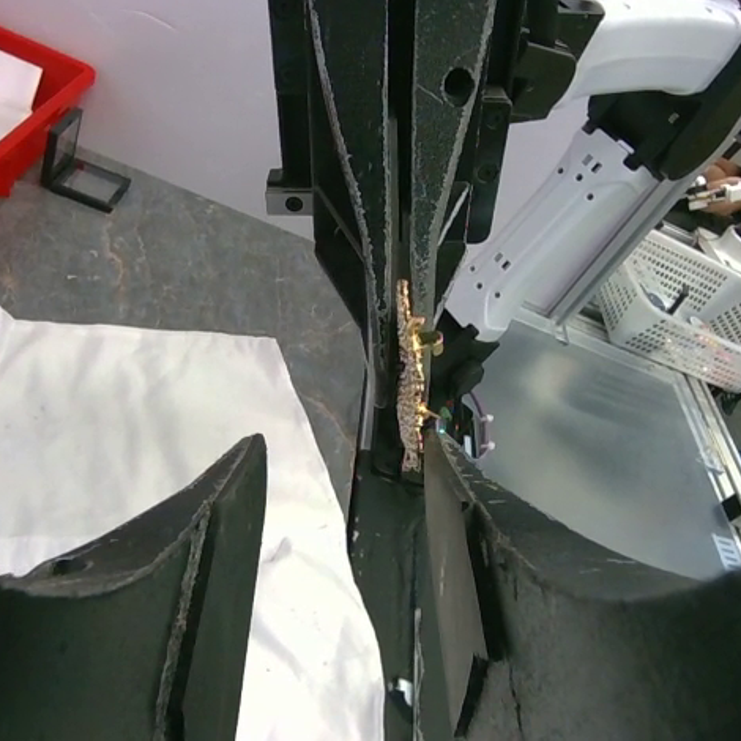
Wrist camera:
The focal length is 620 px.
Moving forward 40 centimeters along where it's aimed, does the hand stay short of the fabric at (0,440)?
No.

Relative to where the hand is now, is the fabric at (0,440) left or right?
left

